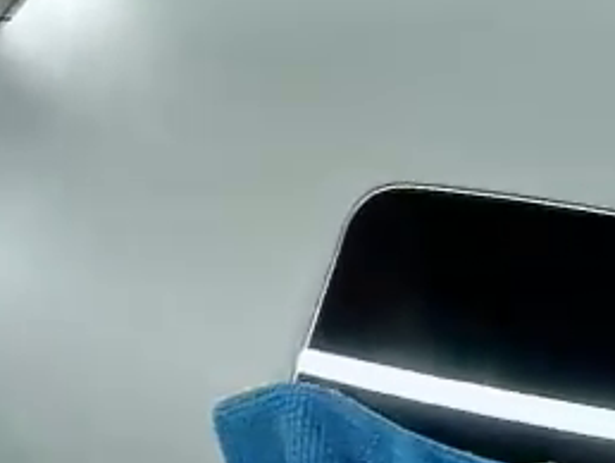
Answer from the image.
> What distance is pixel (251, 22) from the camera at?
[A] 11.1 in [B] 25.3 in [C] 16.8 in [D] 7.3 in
A
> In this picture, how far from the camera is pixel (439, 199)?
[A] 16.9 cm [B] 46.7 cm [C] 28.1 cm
A
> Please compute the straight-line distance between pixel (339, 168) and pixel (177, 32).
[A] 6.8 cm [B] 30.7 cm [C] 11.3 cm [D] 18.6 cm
D
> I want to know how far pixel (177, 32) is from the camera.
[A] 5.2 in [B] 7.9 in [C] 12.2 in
C
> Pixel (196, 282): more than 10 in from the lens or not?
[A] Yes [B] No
B
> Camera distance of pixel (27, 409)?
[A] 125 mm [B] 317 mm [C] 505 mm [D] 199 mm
D
